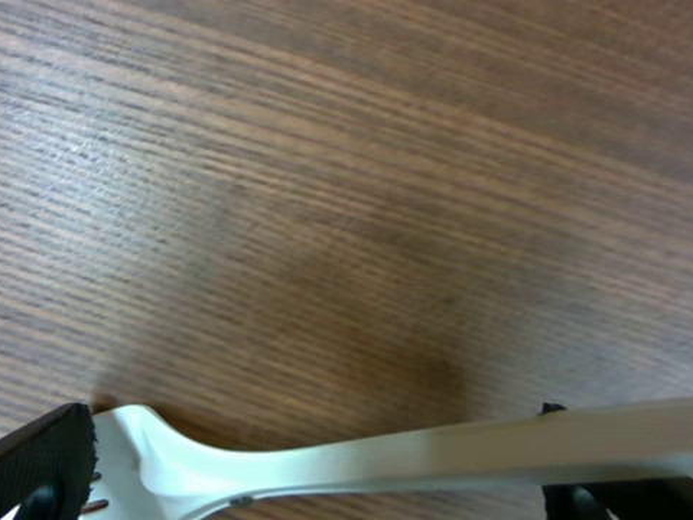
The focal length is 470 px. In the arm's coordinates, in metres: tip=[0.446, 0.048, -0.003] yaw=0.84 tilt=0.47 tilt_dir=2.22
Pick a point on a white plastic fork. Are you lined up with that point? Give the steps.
White plastic fork: pixel (173, 478)
Where the gripper would land: (307, 408)
Offset right in the image ≈ -0.029 m
Offset up in the image ≈ -0.014 m
Image right, in the arm's axes = (cos(yaw), sin(yaw)) = (cos(0.84), sin(0.84)) = (0.667, 0.745)
Image up, in the arm's axes = (-sin(yaw), cos(yaw)) = (-0.745, 0.667)
Move = offset right * image right + offset up * image up = -0.029 * (0.667, 0.745) + (-0.014) * (-0.745, 0.667) = (-0.009, -0.031) m
Goal = tip + move = (0.446, 0.048) + (-0.009, -0.031) = (0.437, 0.017) m
Distance to move = sqrt((-0.009)^2 + (-0.031)^2) = 0.032 m
Lined up (within 0.02 m)? 0.032 >= 0.02, so no
